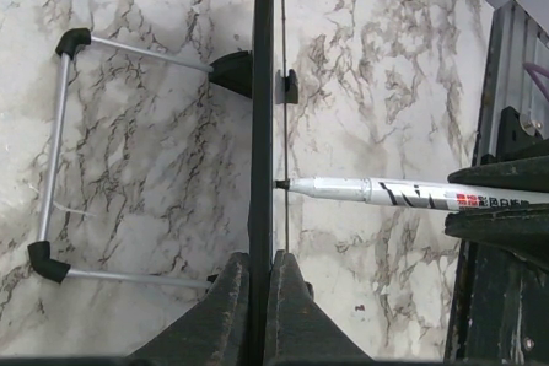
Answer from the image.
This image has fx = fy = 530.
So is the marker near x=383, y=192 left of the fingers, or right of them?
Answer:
Right.
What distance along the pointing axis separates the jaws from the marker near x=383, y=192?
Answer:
Around 4.2 centimetres to go.
